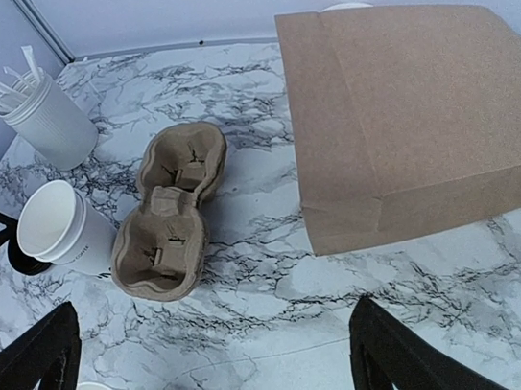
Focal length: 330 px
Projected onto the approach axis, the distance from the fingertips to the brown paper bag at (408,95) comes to 17.9cm.
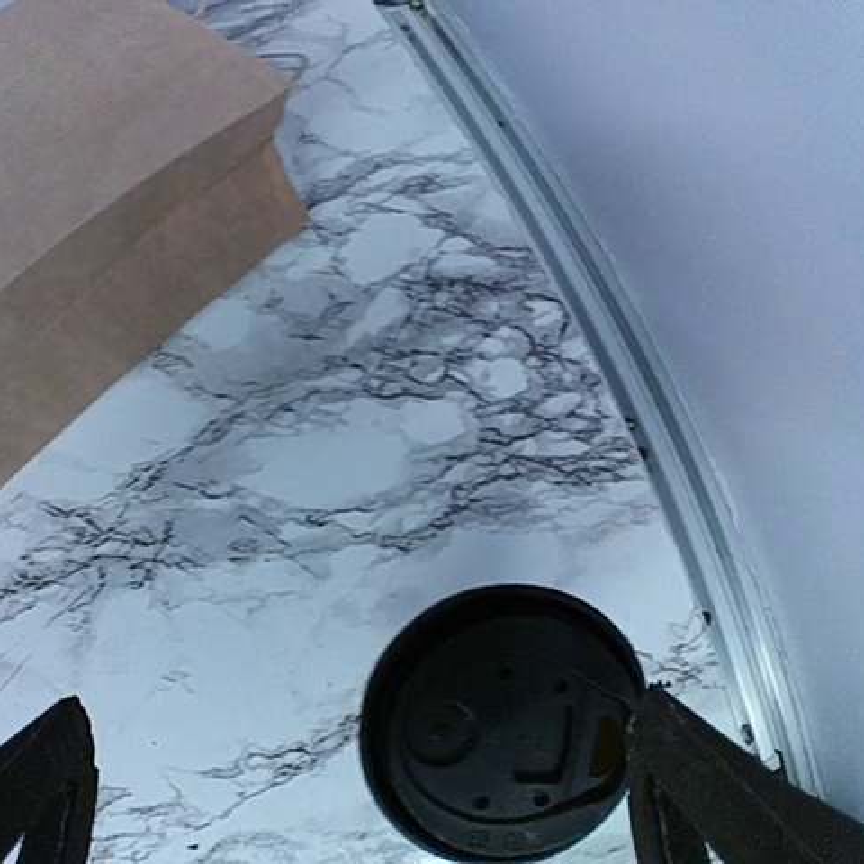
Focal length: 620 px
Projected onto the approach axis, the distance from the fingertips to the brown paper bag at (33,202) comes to 16.9cm.
